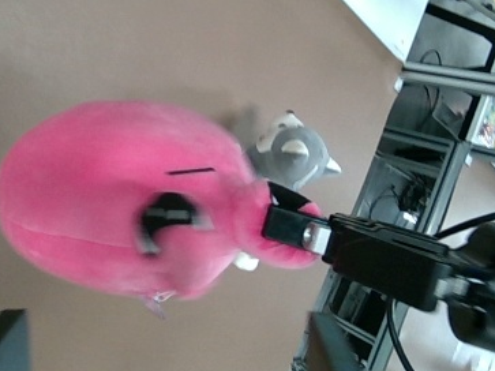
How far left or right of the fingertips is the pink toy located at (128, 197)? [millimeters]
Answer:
left: 38 mm
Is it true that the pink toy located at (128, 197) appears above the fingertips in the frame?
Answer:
yes
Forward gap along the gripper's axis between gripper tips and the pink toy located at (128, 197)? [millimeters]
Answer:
192 mm
